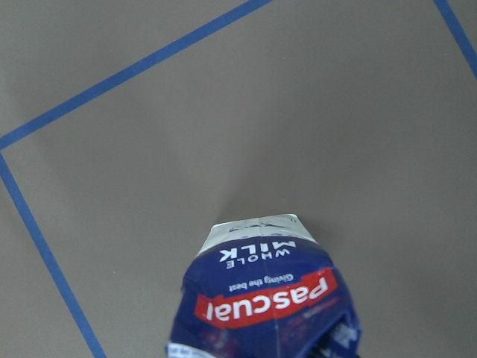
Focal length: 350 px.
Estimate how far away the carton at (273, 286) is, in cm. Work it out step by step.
Physical size ≈ 7.3 cm
Edge pixels: (181, 286), (346, 286)
Size in pixels = 346 − 181 = 165 px
Distance = focal length × physical size ÷ size in pixels = 350 × 7.3 ÷ 165 = 15.5 cm
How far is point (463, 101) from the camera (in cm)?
28.7
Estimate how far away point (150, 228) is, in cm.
29.9
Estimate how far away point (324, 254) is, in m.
0.167
